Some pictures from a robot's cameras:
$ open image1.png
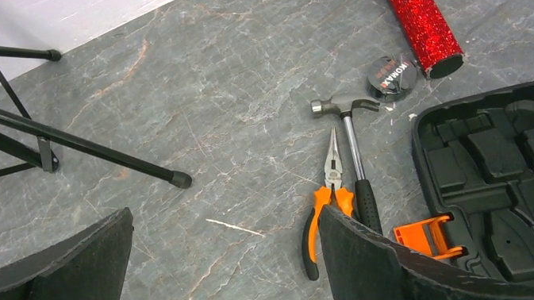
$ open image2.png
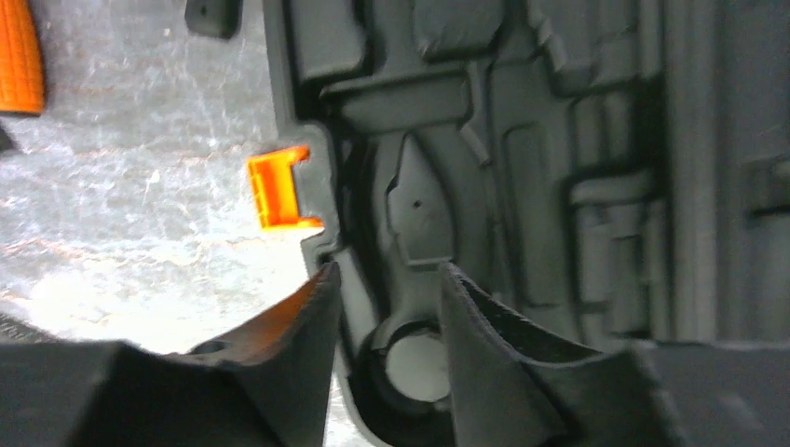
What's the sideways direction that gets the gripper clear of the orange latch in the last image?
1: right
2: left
1

